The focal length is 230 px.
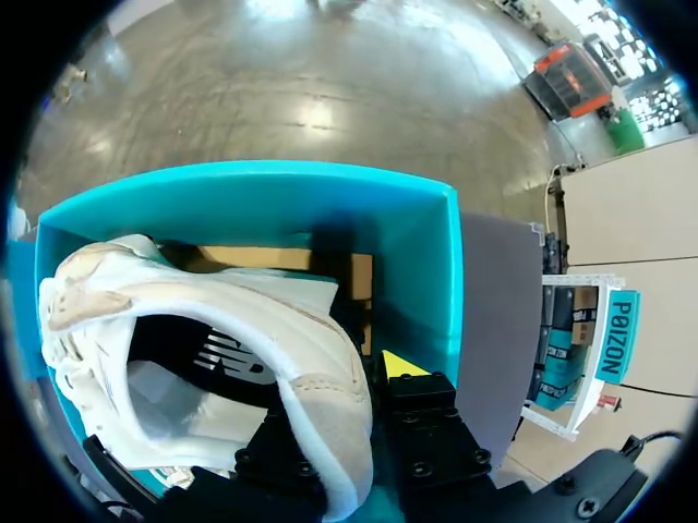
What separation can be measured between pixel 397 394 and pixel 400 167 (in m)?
1.218

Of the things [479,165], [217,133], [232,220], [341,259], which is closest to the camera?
[232,220]

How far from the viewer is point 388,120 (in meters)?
1.131

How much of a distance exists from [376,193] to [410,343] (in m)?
0.099

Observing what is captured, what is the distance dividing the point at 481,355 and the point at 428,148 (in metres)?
1.241

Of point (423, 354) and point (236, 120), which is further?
point (236, 120)

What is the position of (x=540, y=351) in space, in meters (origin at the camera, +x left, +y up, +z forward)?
(-0.963, -0.458, 0.925)

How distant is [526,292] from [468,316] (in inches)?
5.29

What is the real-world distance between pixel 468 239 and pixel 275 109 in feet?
4.104

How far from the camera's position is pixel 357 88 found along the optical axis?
1.097 meters

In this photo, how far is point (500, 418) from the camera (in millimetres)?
290

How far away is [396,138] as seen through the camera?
1.133 metres

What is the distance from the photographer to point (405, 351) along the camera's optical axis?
15.5 cm

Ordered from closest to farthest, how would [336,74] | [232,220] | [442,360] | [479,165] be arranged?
[442,360] < [232,220] < [336,74] < [479,165]

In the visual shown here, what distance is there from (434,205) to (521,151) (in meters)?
2.113

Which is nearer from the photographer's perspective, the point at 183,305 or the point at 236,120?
the point at 183,305

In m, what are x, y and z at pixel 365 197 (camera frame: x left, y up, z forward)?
(-0.001, 0.035, 0.112)

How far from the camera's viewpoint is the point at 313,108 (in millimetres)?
1024

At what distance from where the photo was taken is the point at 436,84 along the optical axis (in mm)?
1262

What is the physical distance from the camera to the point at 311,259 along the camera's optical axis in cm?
22.2

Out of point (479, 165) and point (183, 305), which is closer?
point (183, 305)

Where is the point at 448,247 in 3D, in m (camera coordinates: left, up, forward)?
(-0.041, 0.010, 0.107)

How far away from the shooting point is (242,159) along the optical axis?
0.925 m
